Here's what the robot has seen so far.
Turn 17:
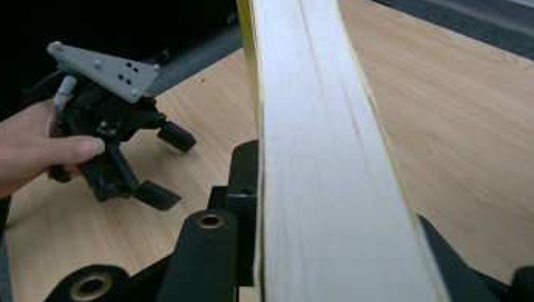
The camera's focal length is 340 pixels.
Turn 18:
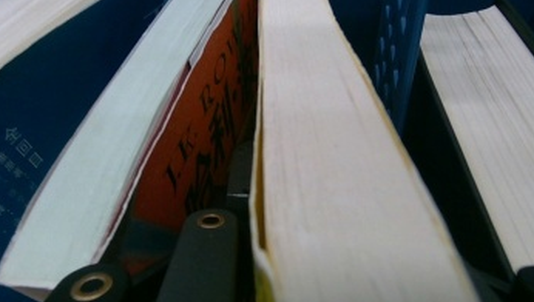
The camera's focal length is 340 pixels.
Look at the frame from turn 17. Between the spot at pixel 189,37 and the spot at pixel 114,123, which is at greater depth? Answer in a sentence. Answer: Of the spot at pixel 189,37 and the spot at pixel 114,123, the one sitting further away is the spot at pixel 189,37.
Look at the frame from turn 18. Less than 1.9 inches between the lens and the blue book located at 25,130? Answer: No
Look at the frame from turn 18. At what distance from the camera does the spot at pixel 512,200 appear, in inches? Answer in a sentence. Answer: The photo places the spot at pixel 512,200 at a depth of 3.5 inches.
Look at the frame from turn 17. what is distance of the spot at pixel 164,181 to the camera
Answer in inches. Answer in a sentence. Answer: Relative to the camera, the spot at pixel 164,181 sits at a depth of 14.9 inches.
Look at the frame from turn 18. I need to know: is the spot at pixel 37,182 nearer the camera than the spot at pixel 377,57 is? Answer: Yes
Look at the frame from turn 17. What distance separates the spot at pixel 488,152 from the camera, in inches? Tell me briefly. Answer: The spot at pixel 488,152 sits 12.9 inches from the camera.
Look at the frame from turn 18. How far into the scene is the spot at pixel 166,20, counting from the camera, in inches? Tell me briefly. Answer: The depth of the spot at pixel 166,20 is 4.1 inches.
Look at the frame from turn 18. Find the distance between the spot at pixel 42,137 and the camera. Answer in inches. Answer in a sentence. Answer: The distance between the lens and the spot at pixel 42,137 is 4.5 inches.
